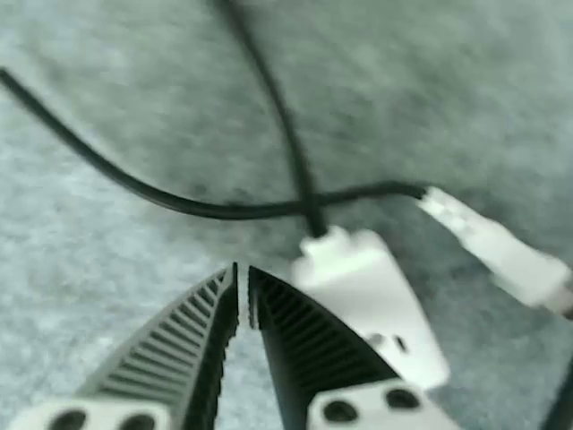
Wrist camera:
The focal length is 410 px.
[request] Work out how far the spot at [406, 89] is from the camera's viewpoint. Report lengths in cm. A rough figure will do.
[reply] It's 10 centimetres away.
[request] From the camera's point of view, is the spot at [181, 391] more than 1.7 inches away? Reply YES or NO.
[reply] YES.
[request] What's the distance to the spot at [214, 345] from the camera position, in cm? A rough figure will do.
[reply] Estimated at 9 centimetres.
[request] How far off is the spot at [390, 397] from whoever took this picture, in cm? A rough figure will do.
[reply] Maybe 8 centimetres.
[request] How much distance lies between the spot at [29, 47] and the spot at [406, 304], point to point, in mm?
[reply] Looks like 113 millimetres.
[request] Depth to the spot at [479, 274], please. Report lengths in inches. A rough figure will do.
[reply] The depth is 5 inches.
